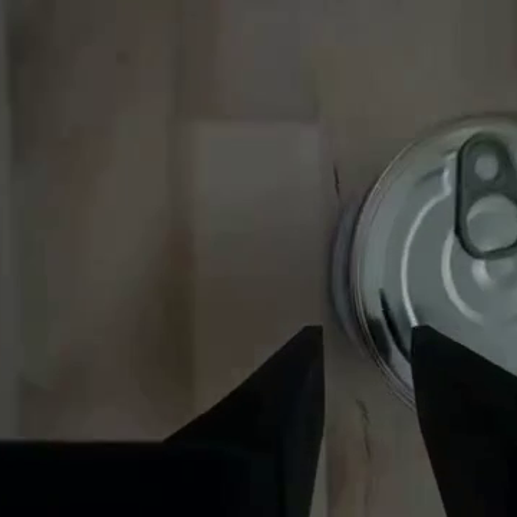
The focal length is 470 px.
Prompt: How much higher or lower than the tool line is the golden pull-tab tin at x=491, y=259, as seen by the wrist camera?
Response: 1.3 cm up.

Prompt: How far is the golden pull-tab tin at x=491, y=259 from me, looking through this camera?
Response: 12.1 cm.

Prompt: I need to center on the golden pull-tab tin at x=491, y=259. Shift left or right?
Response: Right.

